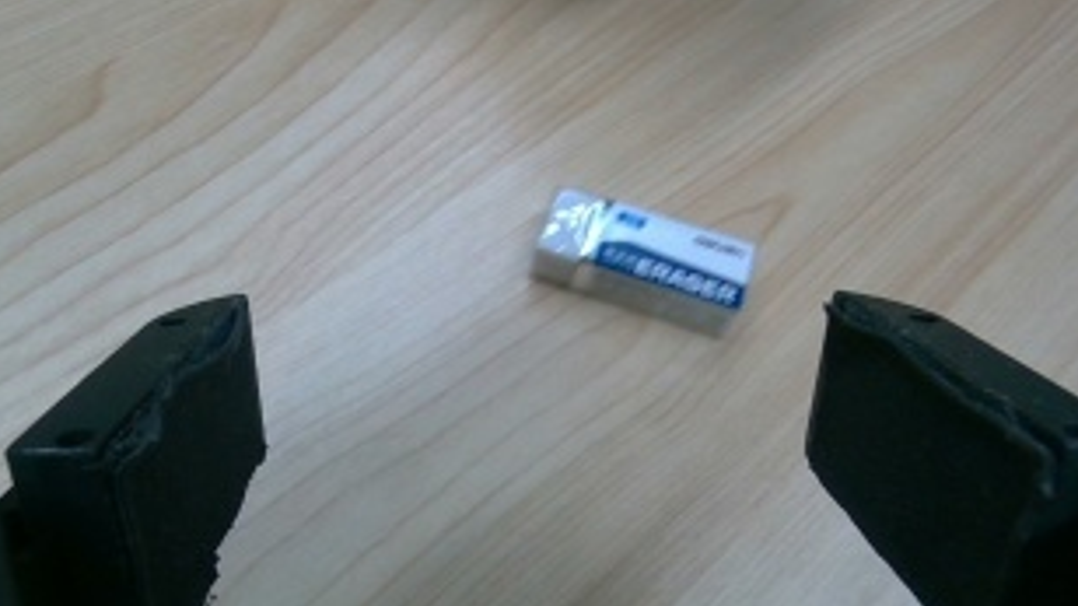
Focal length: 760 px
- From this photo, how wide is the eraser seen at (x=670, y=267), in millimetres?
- 20 mm
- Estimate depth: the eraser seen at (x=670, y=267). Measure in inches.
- 6.0 in
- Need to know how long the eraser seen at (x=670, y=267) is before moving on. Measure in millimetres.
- 42 mm
